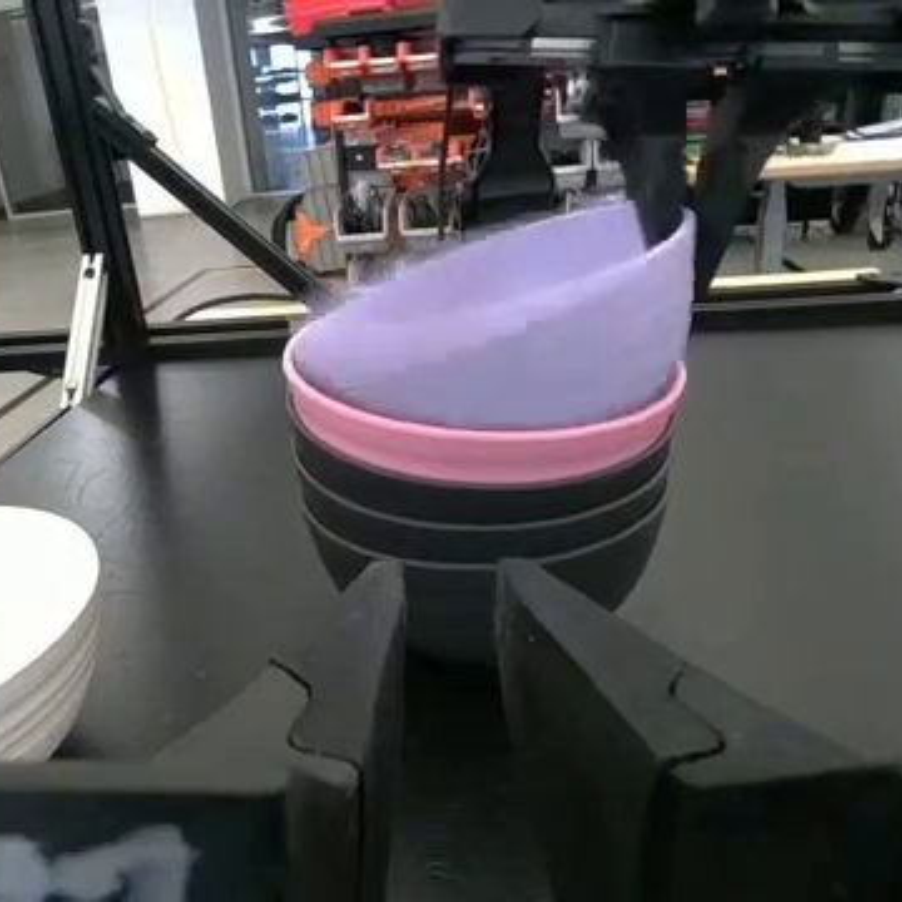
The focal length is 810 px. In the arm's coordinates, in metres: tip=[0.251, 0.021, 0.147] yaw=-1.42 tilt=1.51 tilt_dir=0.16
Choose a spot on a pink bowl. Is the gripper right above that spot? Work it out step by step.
Pink bowl: pixel (479, 452)
Where the gripper would land: below the picture
Error right in the picture ~ 0.019 m
Error up in the picture ~ 0.126 m
Picture right, in the arm's axes = (cos(yaw), sin(yaw)) = (cos(-1.42), sin(-1.42)) = (0.150, -0.989)
Picture up, in the arm's axes = (-sin(yaw), cos(yaw)) = (0.989, 0.150)
Move = error right * picture right + error up * picture up = 0.019 * (0.150, -0.989) + 0.126 * (0.989, 0.150) = (0.127, 0.000) m
New position = tip + move = (0.251, 0.021) + (0.127, 0.000) = (0.378, 0.021) m
Length of the move = sqrt(0.127**2 + 0.000**2) = 0.127 m
Lined up (within 0.02 m)? 0.127 >= 0.02, so no
